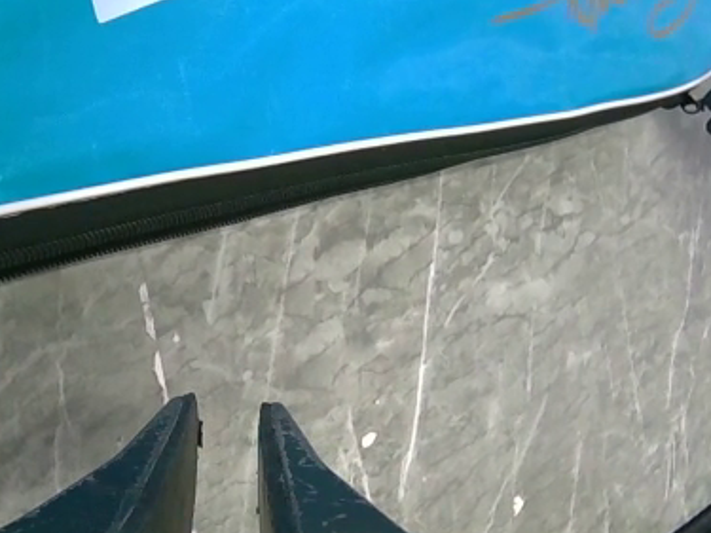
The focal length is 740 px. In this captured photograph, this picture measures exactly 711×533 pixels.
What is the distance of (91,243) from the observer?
0.693 ft

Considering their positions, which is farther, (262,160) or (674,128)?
(674,128)

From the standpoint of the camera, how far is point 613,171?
42.6 centimetres

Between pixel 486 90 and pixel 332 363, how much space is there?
12.0 cm

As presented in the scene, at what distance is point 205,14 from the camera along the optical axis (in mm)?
209

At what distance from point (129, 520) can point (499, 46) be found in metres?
0.264

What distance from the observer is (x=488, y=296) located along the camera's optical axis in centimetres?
35.0

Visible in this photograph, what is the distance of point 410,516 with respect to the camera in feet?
1.016

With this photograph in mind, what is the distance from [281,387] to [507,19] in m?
0.169

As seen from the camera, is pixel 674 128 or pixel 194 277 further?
pixel 674 128

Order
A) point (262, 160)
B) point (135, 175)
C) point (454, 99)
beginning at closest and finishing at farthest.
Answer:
point (135, 175)
point (262, 160)
point (454, 99)

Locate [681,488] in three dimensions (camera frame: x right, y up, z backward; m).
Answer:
(0.198, -0.136, -0.470)

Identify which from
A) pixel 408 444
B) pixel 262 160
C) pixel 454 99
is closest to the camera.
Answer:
pixel 262 160

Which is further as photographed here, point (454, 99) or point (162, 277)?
point (454, 99)

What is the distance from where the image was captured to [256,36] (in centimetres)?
22.1

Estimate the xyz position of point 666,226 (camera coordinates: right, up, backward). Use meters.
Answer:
(0.181, 0.022, -0.464)

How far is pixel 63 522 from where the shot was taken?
0.079m

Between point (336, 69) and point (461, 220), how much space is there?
116 millimetres

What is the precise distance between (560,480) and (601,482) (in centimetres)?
3.9

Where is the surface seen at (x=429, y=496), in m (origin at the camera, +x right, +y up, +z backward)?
(0.032, -0.099, -0.318)

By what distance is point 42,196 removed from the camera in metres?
0.181

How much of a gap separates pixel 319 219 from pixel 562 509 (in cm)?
21.1

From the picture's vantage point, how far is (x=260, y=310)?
0.861ft
